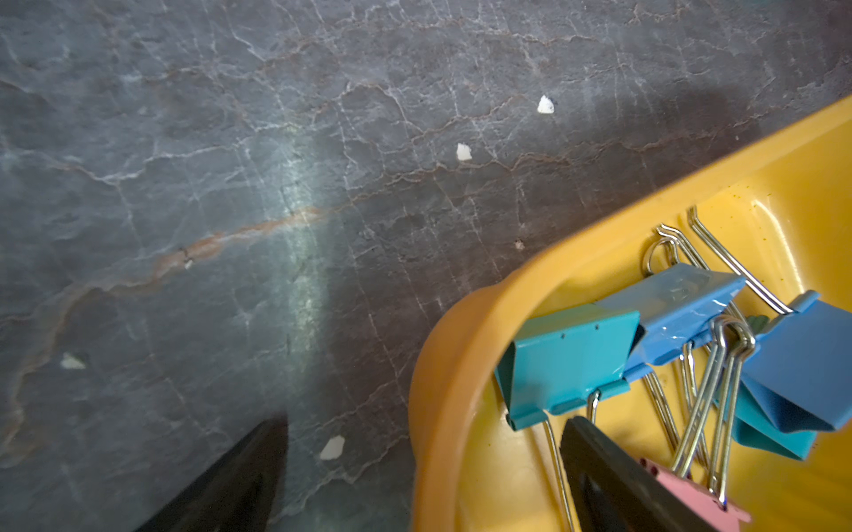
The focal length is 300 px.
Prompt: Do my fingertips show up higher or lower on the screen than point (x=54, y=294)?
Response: lower

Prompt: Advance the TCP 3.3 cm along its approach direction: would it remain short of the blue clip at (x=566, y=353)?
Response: no

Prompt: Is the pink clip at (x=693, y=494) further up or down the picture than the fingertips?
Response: down

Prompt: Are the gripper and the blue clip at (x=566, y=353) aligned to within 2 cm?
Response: no

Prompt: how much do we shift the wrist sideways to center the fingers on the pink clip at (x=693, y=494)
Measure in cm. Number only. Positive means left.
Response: -10.2

